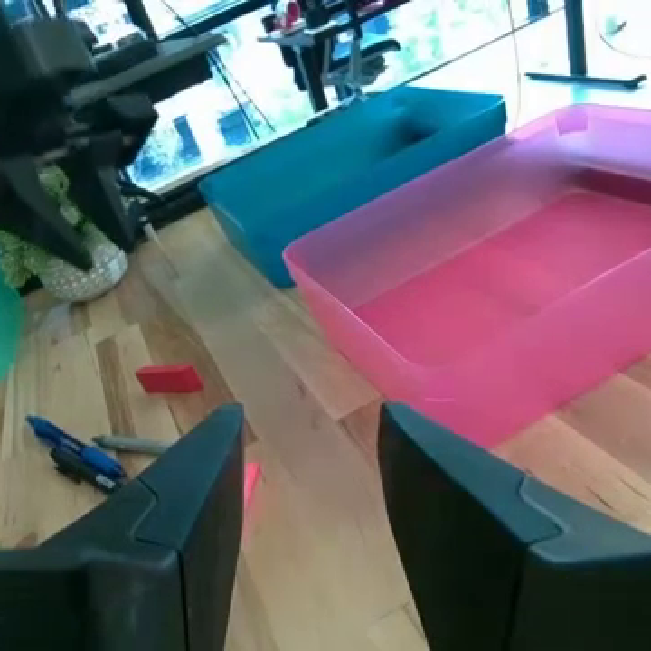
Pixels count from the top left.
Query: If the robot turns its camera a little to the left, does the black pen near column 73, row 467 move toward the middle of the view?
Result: yes
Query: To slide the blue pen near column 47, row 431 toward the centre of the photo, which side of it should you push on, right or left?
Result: left
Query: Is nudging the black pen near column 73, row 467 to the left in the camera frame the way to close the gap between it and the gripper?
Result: no
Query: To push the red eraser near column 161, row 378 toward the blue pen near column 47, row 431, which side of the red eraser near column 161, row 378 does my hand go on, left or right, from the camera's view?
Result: right
